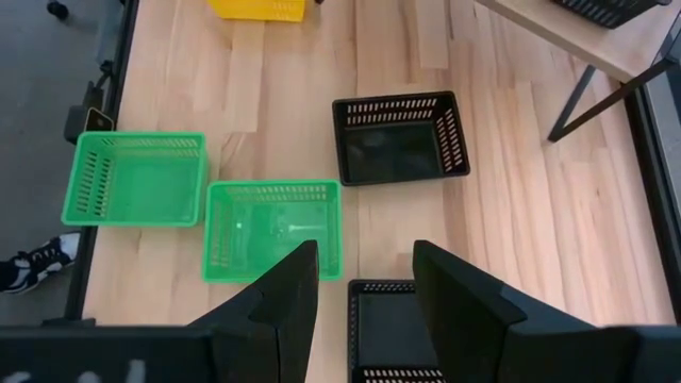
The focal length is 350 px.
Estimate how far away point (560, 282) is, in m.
0.43
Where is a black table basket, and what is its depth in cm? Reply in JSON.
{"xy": [391, 352], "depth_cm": 40.0}
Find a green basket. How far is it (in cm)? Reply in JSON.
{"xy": [140, 170], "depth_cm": 45.1}
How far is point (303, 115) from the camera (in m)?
0.48
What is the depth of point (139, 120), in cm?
47.3
